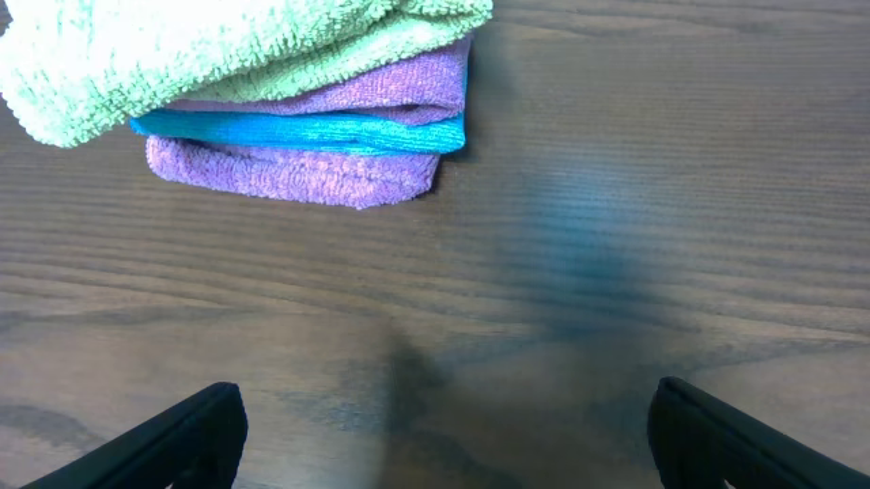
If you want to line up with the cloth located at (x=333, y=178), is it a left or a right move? Left.
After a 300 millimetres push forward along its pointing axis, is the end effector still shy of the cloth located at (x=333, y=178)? No.
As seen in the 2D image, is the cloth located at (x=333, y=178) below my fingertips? No.
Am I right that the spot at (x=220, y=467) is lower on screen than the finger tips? Yes.
